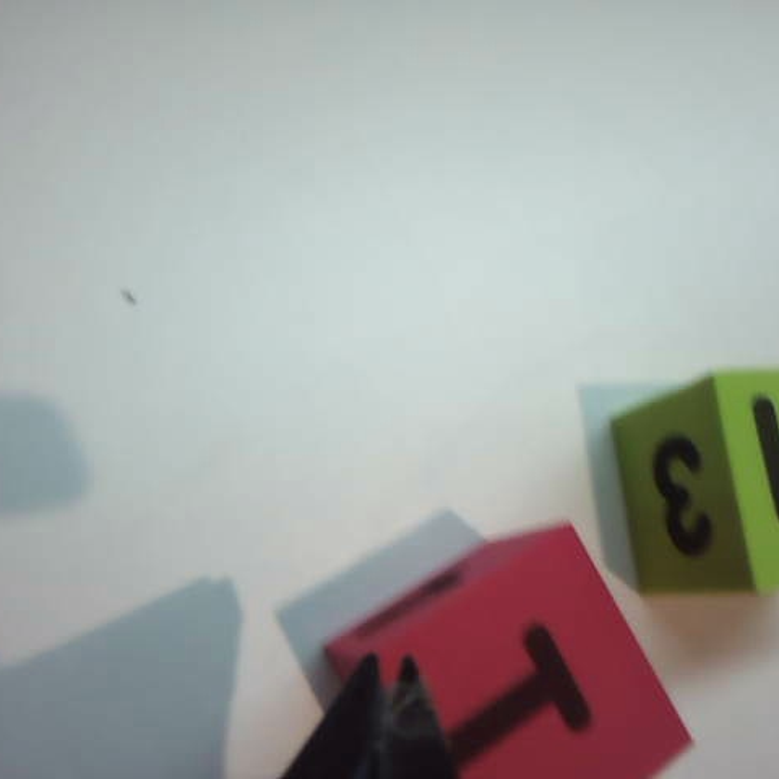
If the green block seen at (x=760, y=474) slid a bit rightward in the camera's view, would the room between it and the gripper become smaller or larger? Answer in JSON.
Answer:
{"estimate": "larger"}
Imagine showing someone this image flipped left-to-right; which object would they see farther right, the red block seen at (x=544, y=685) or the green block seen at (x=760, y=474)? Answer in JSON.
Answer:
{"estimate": "the red block"}
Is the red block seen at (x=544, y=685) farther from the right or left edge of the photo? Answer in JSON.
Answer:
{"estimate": "left"}
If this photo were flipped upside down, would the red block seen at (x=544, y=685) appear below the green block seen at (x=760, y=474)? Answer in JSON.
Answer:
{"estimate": "no"}
